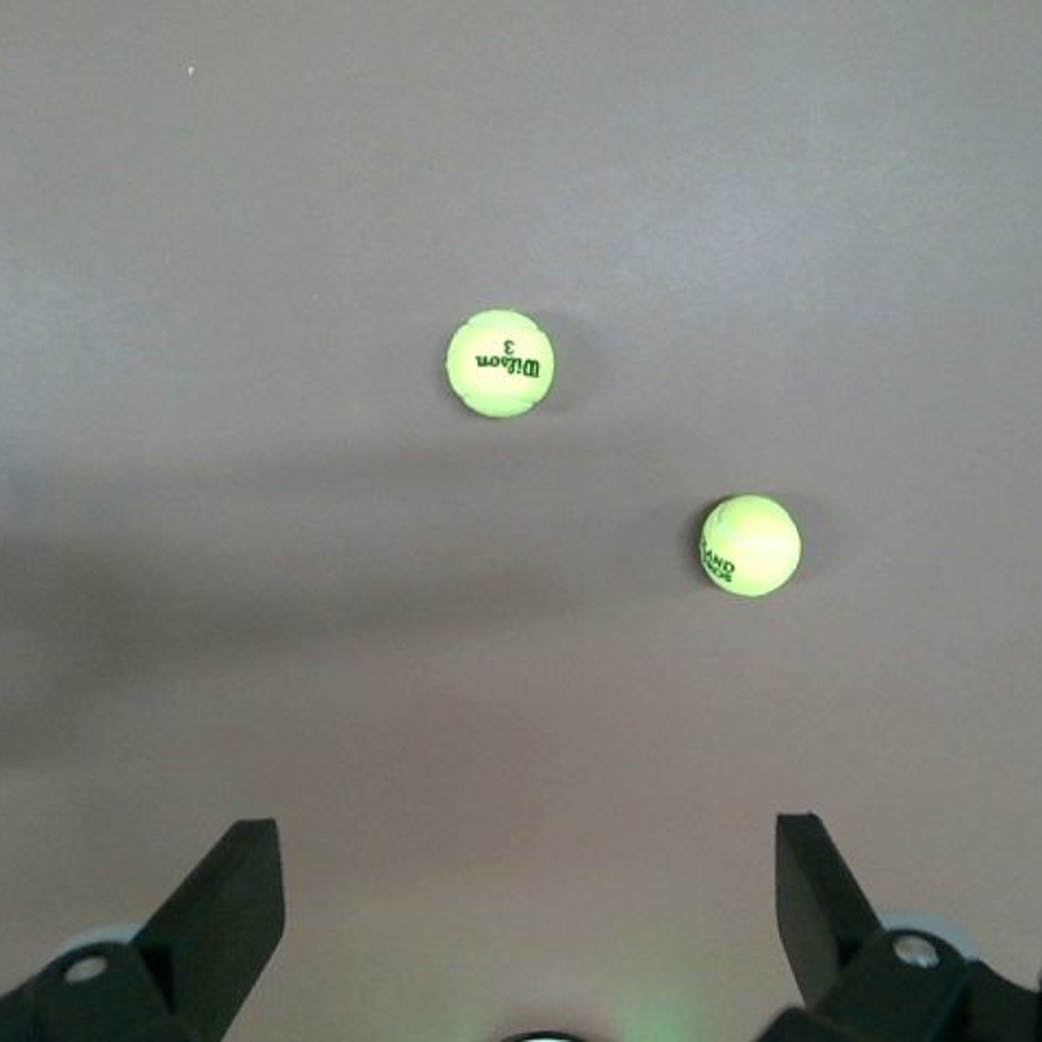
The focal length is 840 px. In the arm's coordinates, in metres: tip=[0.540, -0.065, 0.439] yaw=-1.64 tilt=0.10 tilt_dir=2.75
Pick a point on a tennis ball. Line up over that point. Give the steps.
Tennis ball: at (500, 363)
Spot straight below the gripper: (583, 474)
Gap right in the image ≈ -0.049 m
Gap up in the image ≈ 0.081 m
Image right, in the arm's axes = (cos(yaw), sin(yaw)) = (cos(-1.64), sin(-1.64)) = (-0.069, -0.998)
Image up, in the arm's axes = (-sin(yaw), cos(yaw)) = (0.998, -0.069)
Move = gap right * image right + gap up * image up = -0.049 * (-0.069, -0.998) + 0.081 * (0.998, -0.069) = (0.084, 0.043) m
Goal = tip + move = (0.540, -0.065) + (0.084, 0.043) = (0.624, -0.022) m
Length of the move = sqrt(0.084^2 + 0.043^2) = 0.094 m
Lined up to begin with (within 0.02 m)? 0.094 >= 0.02, so no
